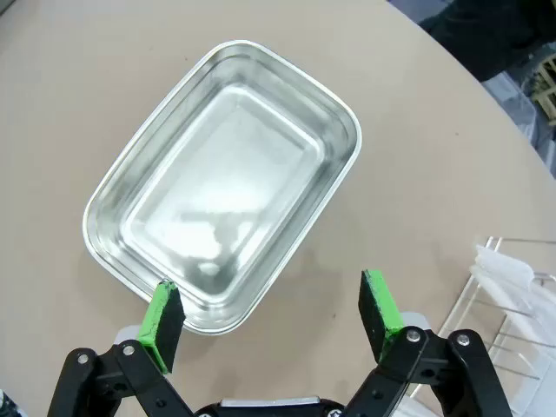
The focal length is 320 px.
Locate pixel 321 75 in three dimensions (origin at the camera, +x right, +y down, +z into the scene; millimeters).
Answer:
(37, -131, 277)

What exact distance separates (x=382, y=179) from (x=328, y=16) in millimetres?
184

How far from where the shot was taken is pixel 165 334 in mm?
105

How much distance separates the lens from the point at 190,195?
24.3 centimetres

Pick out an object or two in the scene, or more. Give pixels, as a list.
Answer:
- wire rack (513,296)

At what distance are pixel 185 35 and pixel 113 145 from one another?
0.417ft

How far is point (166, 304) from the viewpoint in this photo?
0.11 m

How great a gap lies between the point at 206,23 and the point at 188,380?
1.079 feet

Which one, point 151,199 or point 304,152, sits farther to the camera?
point 304,152

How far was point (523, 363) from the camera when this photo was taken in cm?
29.4

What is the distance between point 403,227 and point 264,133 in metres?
0.15

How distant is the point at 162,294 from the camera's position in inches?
4.60

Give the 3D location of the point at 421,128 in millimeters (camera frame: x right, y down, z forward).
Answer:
(143, -87, 291)

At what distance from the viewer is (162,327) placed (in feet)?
0.34

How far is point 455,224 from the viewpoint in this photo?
28.6 cm

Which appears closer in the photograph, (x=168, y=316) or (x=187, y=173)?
(x=168, y=316)

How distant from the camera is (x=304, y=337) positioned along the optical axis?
25.0 cm

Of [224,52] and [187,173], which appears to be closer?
[224,52]
